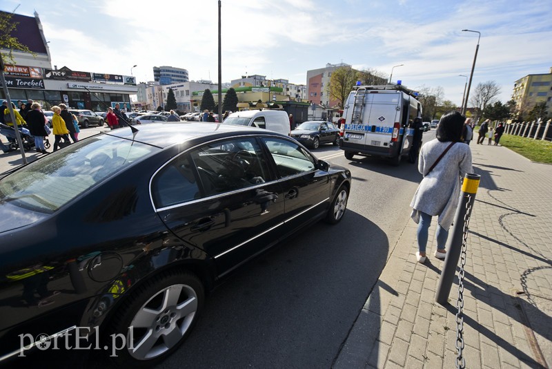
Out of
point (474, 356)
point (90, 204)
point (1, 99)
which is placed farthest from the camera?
point (1, 99)

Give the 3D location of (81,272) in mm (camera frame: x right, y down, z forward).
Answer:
(-1071, 483, 1426)

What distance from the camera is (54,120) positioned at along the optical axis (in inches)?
348

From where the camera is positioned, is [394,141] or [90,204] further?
[394,141]

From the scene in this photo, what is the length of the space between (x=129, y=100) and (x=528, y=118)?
6721 centimetres

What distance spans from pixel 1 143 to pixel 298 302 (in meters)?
12.6

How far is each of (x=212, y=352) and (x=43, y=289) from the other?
4.16 feet

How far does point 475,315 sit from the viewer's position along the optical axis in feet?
8.00

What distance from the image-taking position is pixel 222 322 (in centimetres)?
233

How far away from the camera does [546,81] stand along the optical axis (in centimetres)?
7769

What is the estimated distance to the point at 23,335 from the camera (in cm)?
129

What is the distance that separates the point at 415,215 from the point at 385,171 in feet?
19.0

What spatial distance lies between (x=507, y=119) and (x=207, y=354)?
64570 mm

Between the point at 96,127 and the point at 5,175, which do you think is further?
the point at 96,127

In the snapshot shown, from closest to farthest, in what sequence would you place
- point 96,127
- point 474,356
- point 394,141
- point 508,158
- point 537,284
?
point 474,356
point 537,284
point 394,141
point 508,158
point 96,127

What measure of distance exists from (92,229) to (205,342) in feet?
4.25

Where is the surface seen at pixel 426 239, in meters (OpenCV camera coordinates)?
(1.89, 0.69, 3.25)

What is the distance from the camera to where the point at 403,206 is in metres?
5.49

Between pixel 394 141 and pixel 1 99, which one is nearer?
pixel 394 141

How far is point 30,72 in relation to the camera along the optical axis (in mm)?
36125

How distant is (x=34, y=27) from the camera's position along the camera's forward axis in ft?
156

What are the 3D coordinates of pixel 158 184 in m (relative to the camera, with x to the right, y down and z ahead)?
(-0.84, 0.00, 1.86)

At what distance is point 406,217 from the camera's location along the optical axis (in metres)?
4.93
